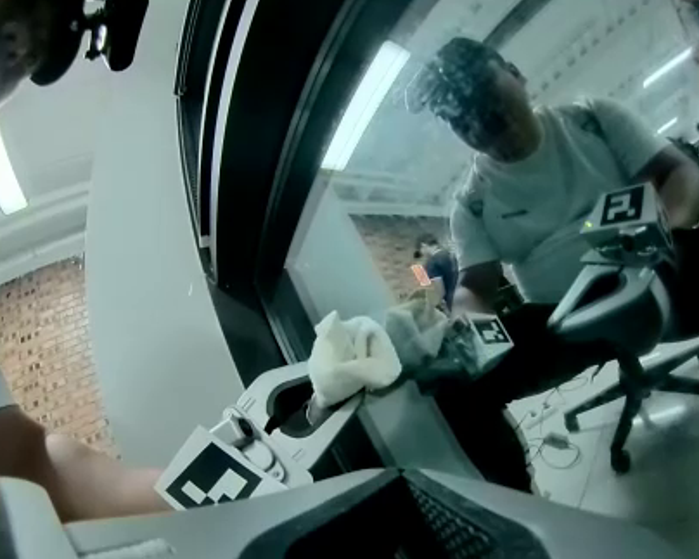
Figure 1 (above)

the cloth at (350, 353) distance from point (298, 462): 10.9 cm
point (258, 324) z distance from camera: 55.6 cm
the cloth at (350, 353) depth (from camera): 22.0 cm
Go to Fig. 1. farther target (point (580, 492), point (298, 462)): point (580, 492)
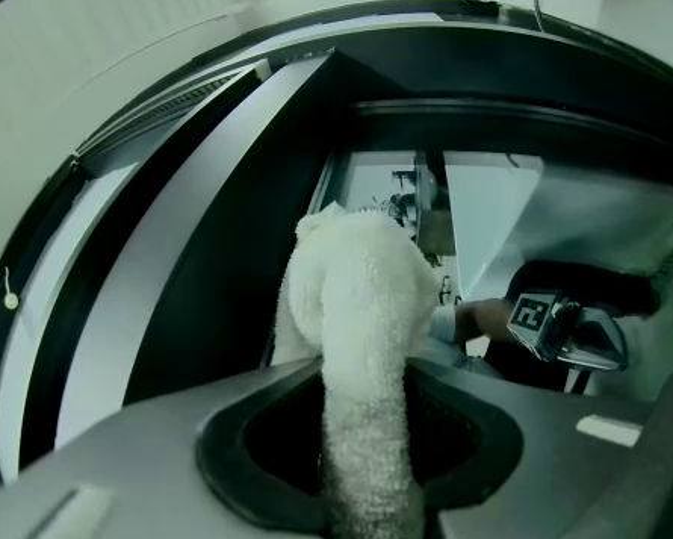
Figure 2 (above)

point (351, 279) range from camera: 8.6 cm
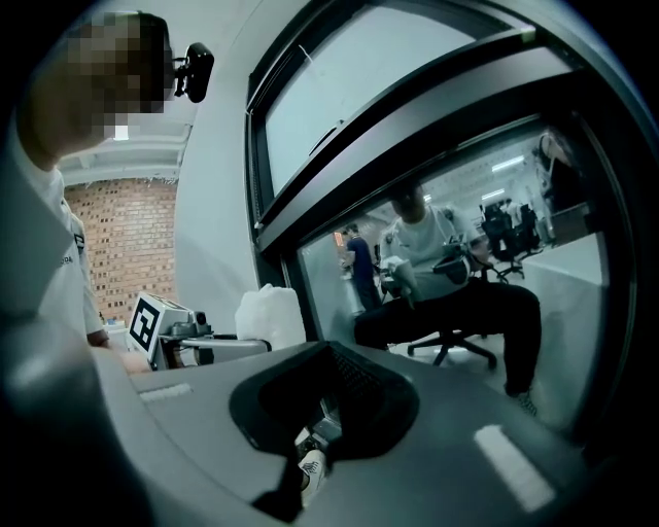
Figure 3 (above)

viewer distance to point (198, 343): 12.0 cm
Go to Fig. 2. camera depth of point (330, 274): 9.0 cm
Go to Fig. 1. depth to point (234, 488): 15.0 cm
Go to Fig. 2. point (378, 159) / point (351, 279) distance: 33.8 cm
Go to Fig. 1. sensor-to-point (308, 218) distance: 52.1 cm
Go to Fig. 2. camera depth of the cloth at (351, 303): 8.3 cm
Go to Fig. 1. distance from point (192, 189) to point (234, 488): 74.7 cm
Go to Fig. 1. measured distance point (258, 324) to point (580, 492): 96.4 cm
